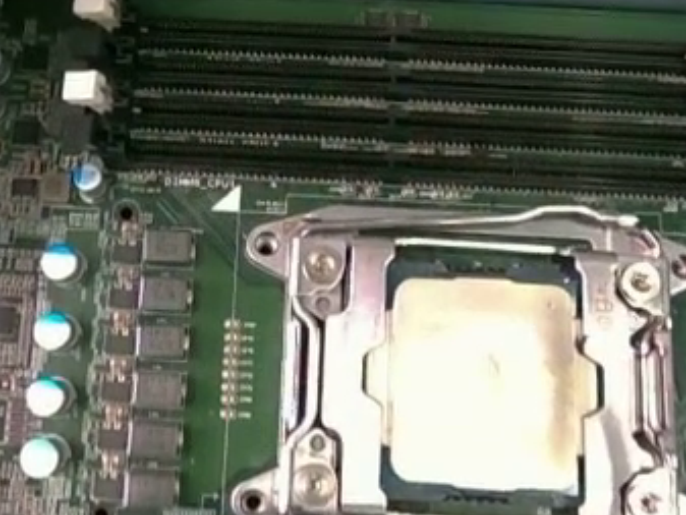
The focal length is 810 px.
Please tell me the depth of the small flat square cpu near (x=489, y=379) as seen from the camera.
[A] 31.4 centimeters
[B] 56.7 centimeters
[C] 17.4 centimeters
C
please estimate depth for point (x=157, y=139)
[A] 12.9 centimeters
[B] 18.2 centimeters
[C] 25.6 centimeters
B
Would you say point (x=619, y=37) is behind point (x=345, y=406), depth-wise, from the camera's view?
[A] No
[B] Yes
B
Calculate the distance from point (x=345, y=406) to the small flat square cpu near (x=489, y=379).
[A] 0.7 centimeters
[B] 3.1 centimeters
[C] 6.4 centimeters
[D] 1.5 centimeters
B
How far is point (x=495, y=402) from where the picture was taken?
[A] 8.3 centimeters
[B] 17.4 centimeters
B
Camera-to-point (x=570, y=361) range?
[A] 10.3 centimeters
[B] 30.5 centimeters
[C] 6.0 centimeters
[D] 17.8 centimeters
D
